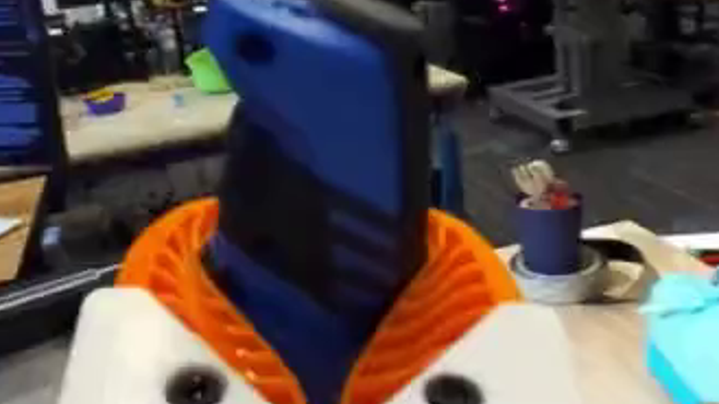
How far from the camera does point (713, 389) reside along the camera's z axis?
1.945 ft

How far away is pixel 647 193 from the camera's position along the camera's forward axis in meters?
2.860

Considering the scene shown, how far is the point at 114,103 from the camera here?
2290 mm

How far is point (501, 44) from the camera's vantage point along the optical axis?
4.489 metres

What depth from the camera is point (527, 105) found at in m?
3.761

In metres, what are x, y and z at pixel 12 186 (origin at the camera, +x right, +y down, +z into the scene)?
(-0.788, -0.034, 1.758)

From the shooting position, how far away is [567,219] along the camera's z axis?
2.601 feet

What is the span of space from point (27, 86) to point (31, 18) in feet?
0.395

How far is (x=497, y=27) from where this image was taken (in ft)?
14.632

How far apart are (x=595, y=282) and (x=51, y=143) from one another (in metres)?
0.992

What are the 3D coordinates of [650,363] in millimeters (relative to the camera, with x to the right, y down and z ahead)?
(240, 134, 692)

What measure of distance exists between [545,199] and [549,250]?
50 millimetres

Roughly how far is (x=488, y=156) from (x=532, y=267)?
2829 millimetres

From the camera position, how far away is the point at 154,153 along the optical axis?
6.620ft

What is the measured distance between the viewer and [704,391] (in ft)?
1.972

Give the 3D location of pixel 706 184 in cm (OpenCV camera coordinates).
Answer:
(120.8, -6.4, 289.7)

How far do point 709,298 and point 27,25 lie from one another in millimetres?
1148
